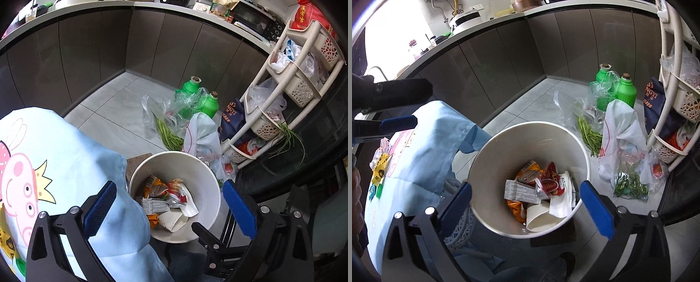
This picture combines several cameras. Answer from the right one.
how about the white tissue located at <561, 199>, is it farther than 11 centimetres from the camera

Yes.

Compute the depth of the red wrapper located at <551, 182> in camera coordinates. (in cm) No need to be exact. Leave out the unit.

25

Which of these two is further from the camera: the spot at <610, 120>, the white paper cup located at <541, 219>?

spot at <610, 120>

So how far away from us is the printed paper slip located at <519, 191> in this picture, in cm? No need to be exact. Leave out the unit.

27

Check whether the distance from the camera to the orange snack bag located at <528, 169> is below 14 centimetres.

No.

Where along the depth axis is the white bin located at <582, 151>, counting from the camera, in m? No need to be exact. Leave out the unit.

0.18

